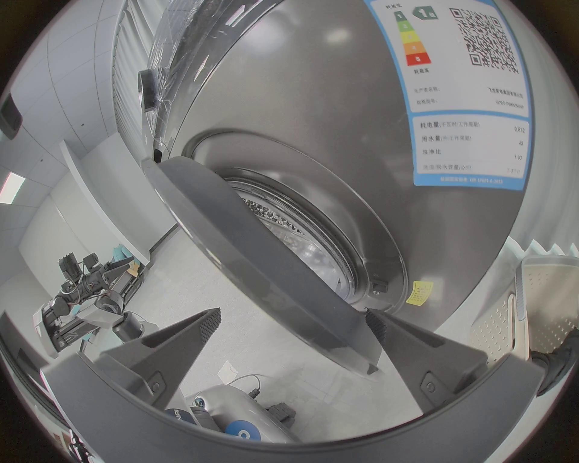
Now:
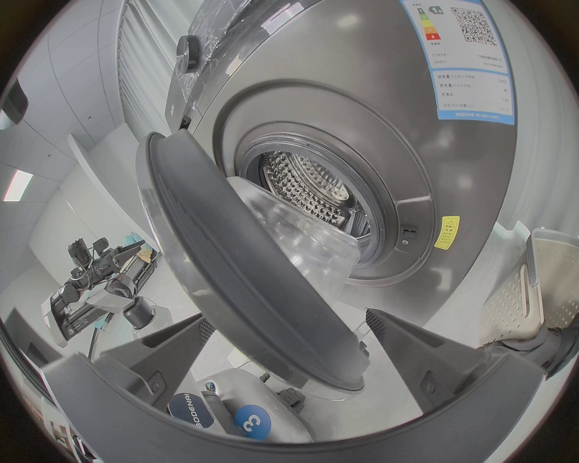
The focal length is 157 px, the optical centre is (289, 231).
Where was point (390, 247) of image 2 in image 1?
[361, 294]
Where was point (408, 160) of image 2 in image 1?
[374, 225]
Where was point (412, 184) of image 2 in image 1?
[379, 247]
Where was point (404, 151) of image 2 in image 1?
[370, 217]
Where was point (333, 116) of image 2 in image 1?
[287, 172]
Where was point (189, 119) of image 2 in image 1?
[160, 153]
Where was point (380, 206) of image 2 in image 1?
[347, 261]
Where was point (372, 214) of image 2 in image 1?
[339, 267]
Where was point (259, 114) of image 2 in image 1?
[218, 159]
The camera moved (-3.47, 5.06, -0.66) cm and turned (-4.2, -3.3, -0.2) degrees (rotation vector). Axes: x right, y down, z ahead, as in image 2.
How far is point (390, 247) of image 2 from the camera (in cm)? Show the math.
In image 1: (361, 294)
Lens distortion: too large to triangulate
Estimated depth ≈ 20.6 cm
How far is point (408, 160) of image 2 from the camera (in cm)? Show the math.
In image 1: (374, 225)
Lens distortion: too large to triangulate
Estimated depth ≈ 11.0 cm
